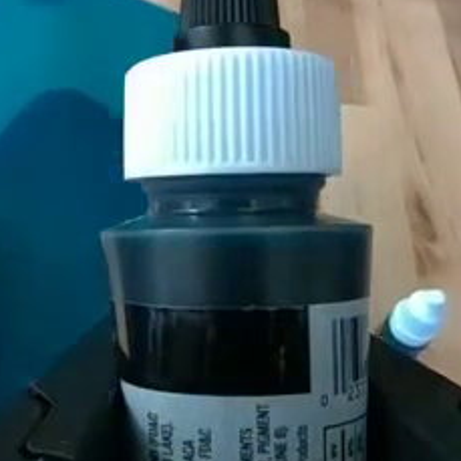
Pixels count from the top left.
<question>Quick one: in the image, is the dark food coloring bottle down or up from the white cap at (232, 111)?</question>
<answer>Down.</answer>
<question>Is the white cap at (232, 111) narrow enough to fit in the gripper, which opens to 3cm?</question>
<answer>Yep.</answer>
